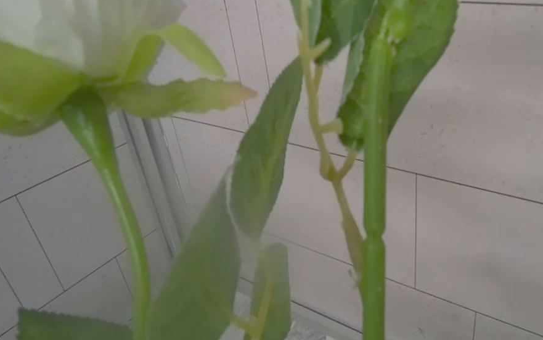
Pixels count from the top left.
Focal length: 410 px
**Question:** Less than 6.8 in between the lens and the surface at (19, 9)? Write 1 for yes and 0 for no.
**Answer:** 1

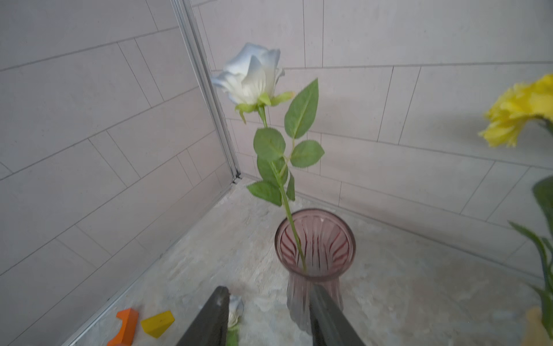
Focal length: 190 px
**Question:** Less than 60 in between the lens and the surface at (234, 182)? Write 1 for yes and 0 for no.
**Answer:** 1

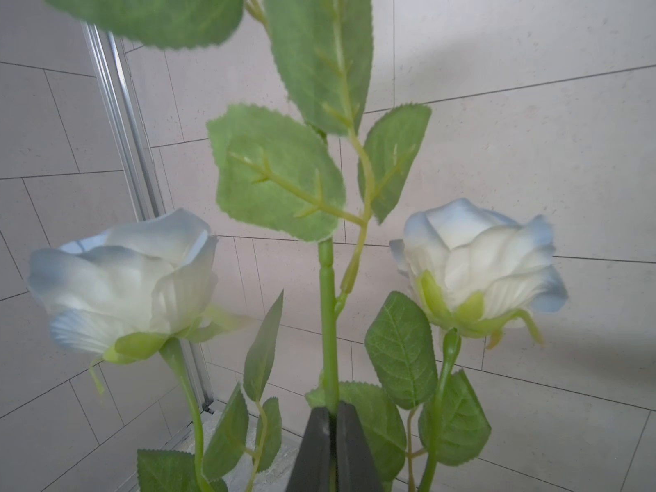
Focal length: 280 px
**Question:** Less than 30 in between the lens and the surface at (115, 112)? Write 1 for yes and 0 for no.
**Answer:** 1

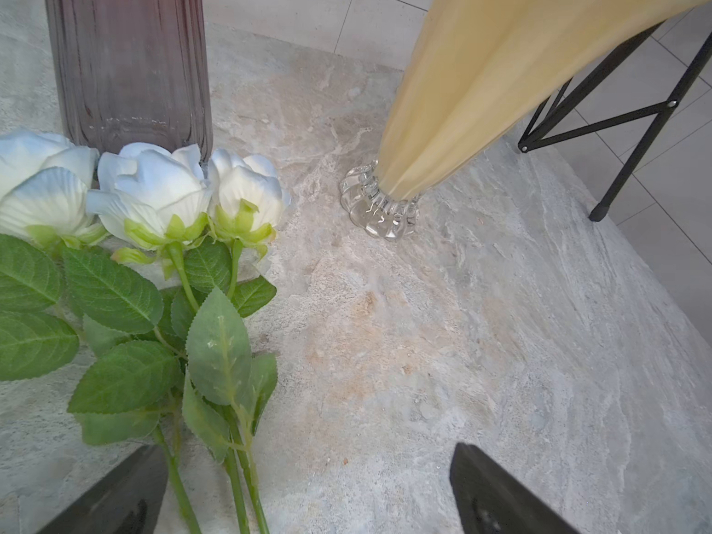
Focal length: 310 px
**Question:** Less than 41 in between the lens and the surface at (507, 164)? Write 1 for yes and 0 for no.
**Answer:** 1

